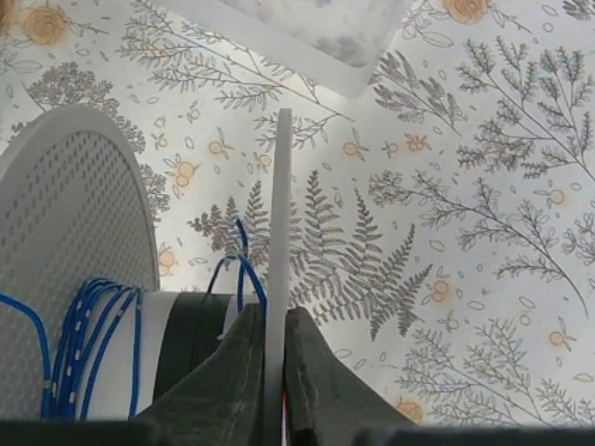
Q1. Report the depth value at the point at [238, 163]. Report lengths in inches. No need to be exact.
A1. 16 in

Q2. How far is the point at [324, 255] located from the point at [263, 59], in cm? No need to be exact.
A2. 14 cm

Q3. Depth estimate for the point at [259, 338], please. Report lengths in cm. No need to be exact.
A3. 12 cm

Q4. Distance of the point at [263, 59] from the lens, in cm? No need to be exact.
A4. 41 cm

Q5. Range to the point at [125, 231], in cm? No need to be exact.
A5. 21 cm

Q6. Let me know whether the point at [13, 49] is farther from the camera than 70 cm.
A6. no

